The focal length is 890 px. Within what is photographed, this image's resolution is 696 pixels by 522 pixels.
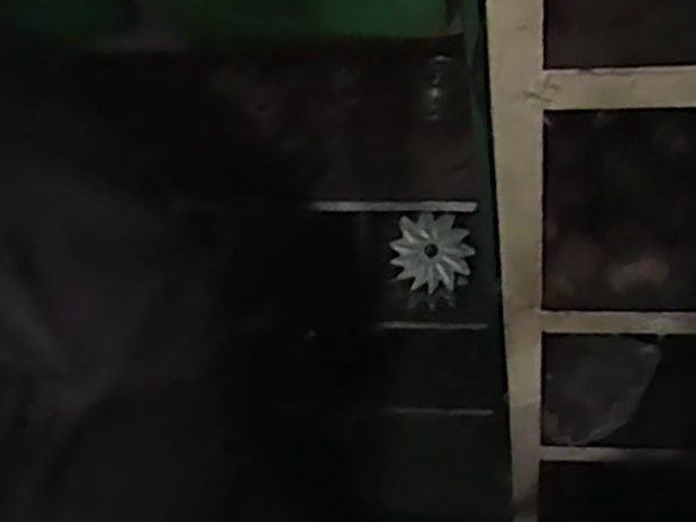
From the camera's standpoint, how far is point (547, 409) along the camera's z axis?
3.580 ft

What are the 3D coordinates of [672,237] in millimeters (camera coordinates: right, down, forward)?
(354, -25, 947)

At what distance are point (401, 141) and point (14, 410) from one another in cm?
65.3

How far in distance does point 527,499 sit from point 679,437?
0.938ft

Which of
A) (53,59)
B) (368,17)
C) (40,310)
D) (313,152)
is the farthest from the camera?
(313,152)

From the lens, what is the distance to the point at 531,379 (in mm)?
1036

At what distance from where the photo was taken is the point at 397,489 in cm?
157.0

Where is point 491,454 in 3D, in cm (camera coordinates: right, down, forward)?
(26.2, 35.3, 161.7)

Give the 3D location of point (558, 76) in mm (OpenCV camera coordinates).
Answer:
(155, -136, 646)

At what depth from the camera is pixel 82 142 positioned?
114.4cm

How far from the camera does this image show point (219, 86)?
110.1 centimetres

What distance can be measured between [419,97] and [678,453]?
0.585 metres

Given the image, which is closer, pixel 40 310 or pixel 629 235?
pixel 40 310

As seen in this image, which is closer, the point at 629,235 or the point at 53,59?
the point at 629,235

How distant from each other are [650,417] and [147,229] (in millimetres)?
820

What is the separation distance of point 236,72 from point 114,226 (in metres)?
0.602

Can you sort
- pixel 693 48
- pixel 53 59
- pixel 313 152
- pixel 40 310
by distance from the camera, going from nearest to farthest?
pixel 40 310
pixel 693 48
pixel 53 59
pixel 313 152

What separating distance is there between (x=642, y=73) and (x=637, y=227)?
32.8 centimetres

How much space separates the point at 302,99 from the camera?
1.137 metres

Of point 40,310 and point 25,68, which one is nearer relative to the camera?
point 40,310

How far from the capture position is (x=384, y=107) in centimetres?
112.4

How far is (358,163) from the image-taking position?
45.93 inches

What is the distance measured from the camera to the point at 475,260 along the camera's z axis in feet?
4.552
